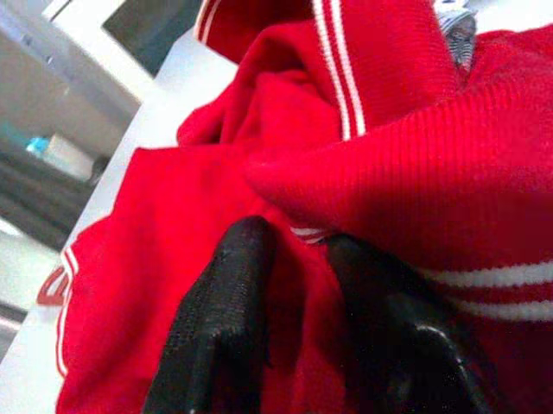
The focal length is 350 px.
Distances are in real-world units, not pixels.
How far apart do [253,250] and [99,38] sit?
85.6cm

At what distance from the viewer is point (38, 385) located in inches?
8.16

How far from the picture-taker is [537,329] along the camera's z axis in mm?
56

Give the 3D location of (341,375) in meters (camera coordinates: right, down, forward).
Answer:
(0.014, 0.037, 0.076)

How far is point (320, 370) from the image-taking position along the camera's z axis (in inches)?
3.03

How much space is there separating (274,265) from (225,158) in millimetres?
57

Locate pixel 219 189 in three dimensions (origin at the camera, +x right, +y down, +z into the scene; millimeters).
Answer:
(-21, -7, 123)

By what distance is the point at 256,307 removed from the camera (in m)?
0.062

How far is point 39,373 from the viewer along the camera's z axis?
0.709 ft

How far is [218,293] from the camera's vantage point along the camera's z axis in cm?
6.3

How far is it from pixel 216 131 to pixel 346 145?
0.111 metres

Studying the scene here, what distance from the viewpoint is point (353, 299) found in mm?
73

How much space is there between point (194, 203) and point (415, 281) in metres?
0.082

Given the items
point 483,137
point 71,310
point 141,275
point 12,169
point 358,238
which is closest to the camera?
point 483,137

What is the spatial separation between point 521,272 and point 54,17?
35.78 inches

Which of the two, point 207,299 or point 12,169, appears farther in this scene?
point 12,169

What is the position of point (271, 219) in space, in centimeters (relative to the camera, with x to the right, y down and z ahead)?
(-0.2, 0.3, 10.5)

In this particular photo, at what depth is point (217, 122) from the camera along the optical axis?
164mm

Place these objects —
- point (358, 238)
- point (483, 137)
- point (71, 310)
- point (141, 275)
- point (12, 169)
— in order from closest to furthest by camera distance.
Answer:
point (483, 137) < point (358, 238) < point (141, 275) < point (71, 310) < point (12, 169)

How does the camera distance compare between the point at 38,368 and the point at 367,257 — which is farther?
the point at 38,368

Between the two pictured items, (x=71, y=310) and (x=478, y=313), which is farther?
(x=71, y=310)

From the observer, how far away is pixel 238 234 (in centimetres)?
8.2
